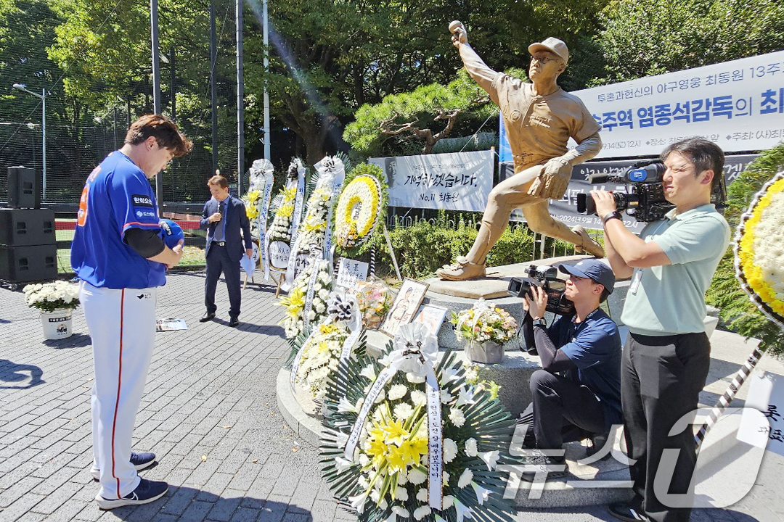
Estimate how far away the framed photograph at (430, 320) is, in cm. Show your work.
Edge pixels: (445, 307), (432, 334)
Actual size ≈ 22.7 cm
Size in pixels = √((445 − 432)² + (334 − 307)²) = 30 px
Focal length ≈ 490 px
Distance from the camera = focal length × actual size / size in pixels = 490 × 22.7 / 30 = 370.8 cm
